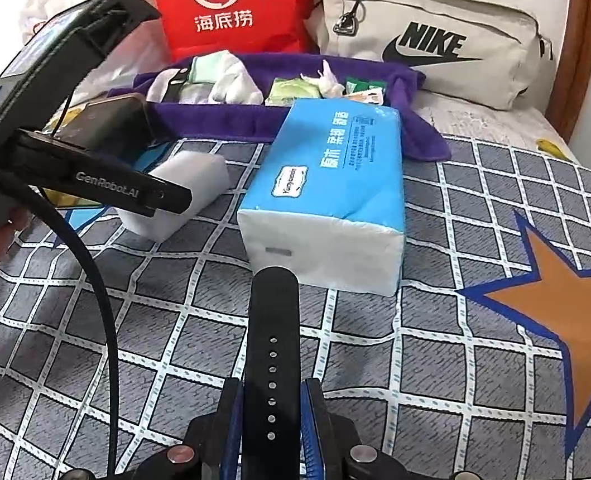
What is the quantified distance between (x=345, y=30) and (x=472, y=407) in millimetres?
471

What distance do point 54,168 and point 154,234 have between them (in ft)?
0.35

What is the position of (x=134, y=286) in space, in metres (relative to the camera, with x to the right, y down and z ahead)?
(-0.107, 0.028, 0.209)

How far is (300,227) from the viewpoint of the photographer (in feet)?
0.58

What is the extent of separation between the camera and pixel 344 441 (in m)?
0.08

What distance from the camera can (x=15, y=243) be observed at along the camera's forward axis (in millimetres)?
249

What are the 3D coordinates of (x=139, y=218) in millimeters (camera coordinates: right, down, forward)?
(-106, -18, 220)

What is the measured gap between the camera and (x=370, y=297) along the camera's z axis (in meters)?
0.20

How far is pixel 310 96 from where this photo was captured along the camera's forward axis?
33.9 cm

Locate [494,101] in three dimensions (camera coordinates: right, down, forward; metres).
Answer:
(0.296, -0.219, 0.423)

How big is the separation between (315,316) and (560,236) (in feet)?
0.78

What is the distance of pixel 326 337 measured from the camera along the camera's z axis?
18.2 centimetres

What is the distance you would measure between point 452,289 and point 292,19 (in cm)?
43.9

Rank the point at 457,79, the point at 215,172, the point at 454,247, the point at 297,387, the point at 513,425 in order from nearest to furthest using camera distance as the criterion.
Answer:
the point at 297,387 < the point at 513,425 < the point at 454,247 < the point at 215,172 < the point at 457,79

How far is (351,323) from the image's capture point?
0.19 m

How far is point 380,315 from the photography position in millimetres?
190

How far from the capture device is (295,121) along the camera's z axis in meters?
0.24

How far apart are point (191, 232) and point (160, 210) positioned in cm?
3.1

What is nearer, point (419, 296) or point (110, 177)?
point (110, 177)

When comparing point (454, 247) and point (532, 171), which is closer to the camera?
point (454, 247)

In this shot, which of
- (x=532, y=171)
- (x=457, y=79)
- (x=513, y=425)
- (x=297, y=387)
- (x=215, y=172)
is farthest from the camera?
(x=457, y=79)

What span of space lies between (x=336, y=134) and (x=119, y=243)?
17.7 centimetres
